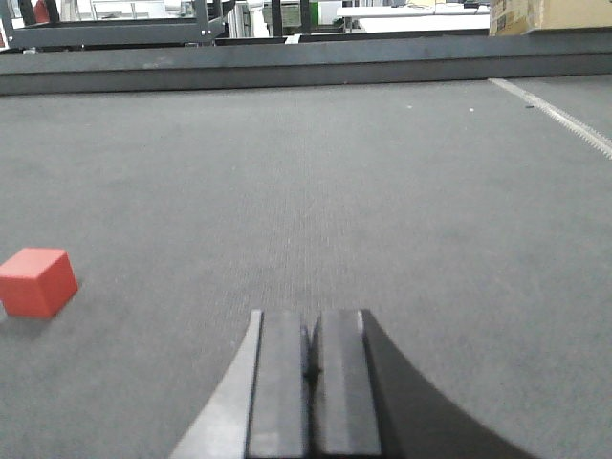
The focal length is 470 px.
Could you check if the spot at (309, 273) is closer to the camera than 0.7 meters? yes
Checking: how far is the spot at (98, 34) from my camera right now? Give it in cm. 146.6 centimeters
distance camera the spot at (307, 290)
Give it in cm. 35.6 centimeters
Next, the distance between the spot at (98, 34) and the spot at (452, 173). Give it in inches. 52.2 inches
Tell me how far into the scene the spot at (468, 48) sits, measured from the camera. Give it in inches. 35.8 inches
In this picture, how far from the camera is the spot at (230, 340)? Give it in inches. 12.2 inches
